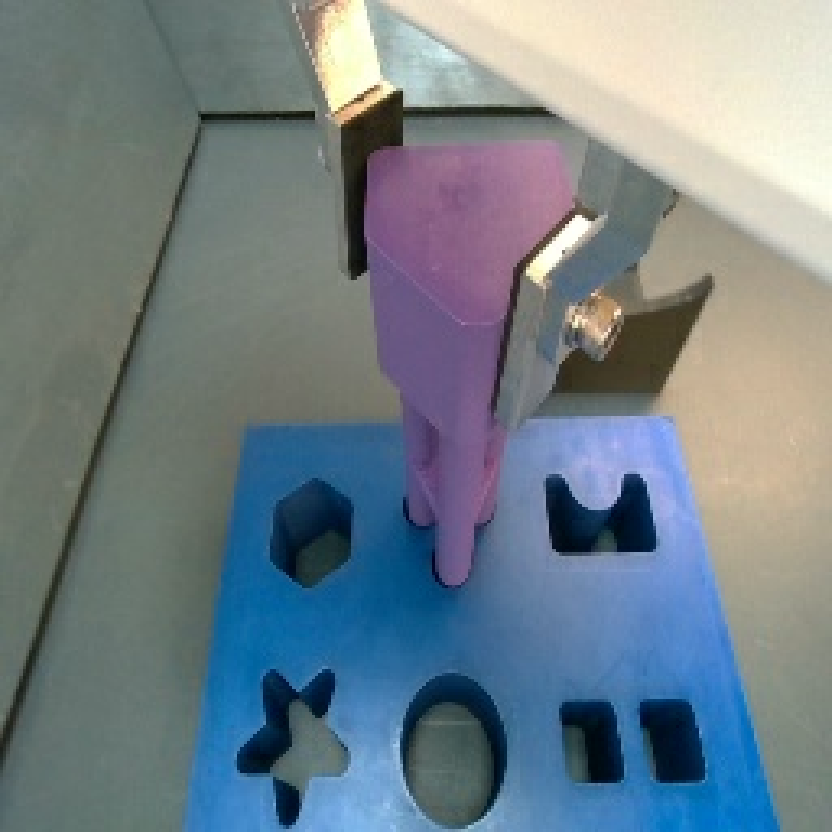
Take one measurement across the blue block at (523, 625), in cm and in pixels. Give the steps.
Actual size ≈ 22.2 cm
Edge pixels: (216, 625), (723, 625)
Size in the image = 723 - 216 = 507 px
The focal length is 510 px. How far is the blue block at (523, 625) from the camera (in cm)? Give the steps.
Depth = focal length × actual size / size in the image = 510 × 22.2 / 507 = 22.3 cm
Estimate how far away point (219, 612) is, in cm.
22.7
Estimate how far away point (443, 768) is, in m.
0.240
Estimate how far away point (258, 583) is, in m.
0.233
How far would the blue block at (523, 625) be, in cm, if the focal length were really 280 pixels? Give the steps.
Depth = focal length × actual size / size in the image = 280 × 22.2 / 507 = 12.3 cm
